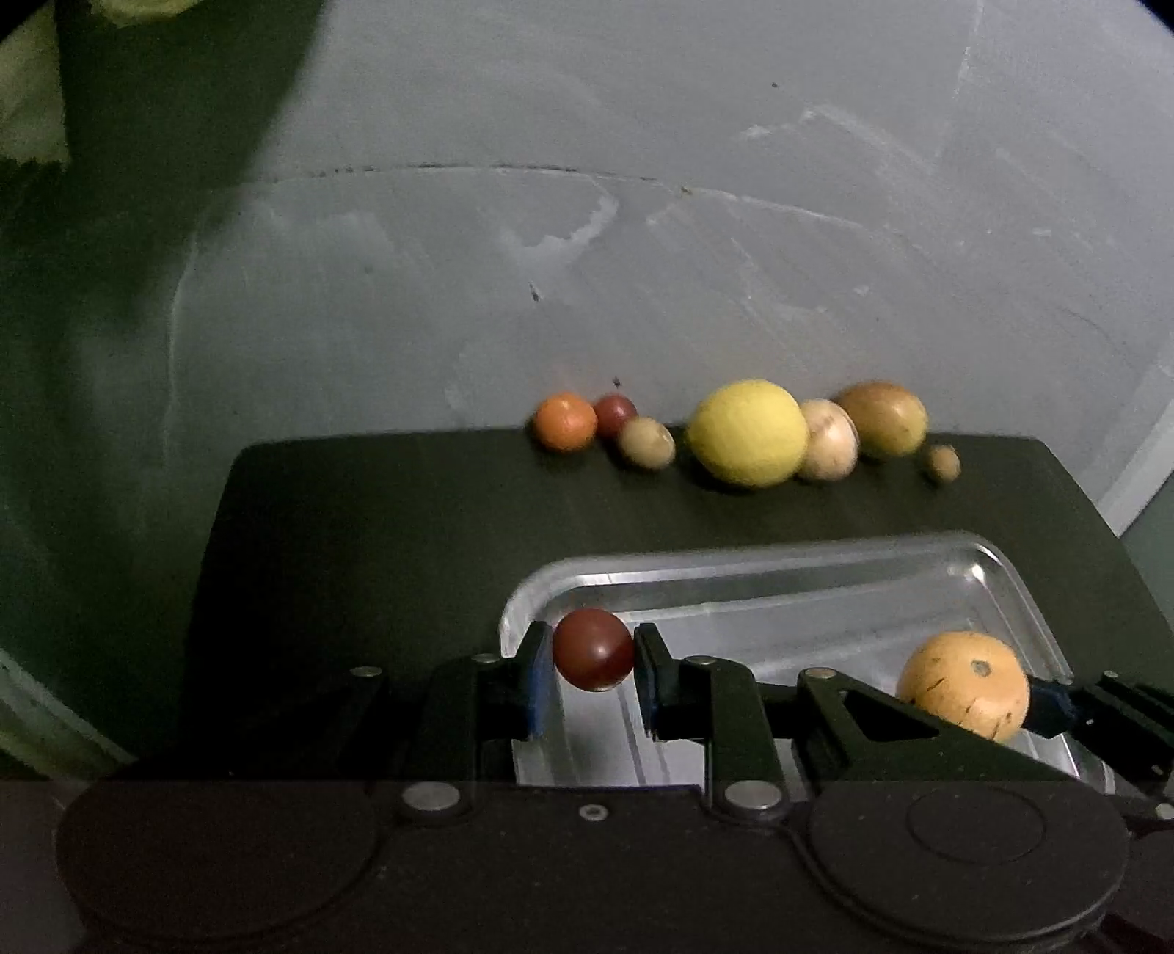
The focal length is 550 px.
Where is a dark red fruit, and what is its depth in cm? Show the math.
Position in the image: (593, 641)
Edges: (593, 608), (593, 690)
Span in the image = 690 - 608 = 82 px
True span ≈ 2.2 cm
Depth = focal length × true span / span in the image = 550 × 2.2 / 82 = 14.8 cm
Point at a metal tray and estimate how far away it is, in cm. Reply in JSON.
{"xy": [853, 607], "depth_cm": 25.2}
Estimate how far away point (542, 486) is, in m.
0.263
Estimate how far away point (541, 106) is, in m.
0.161
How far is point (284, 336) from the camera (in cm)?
20.5
